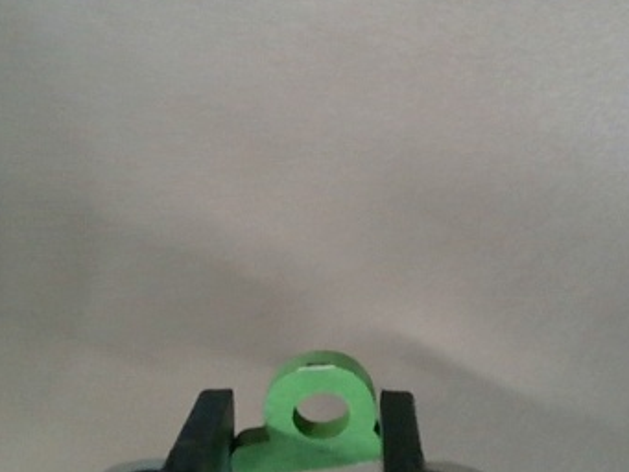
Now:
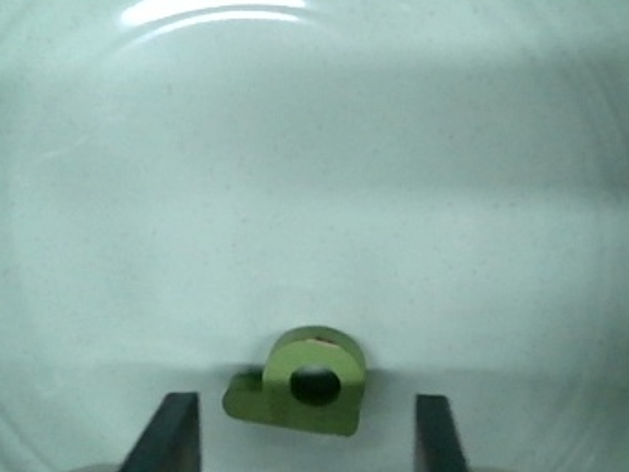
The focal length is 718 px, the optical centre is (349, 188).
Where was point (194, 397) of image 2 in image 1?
on the gripper
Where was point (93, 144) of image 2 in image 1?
out of view
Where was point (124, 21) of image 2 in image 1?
out of view
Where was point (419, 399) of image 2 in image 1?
on the gripper
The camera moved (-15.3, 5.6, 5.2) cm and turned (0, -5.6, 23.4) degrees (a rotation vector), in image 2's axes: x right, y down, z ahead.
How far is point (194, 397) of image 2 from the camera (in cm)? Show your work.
In image 1: it moves with the camera, so can't triangulate
Depth ≈ 15.9 cm
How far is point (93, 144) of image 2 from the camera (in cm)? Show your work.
In image 1: out of view, so can't triangulate
Depth ≈ 16.3 cm
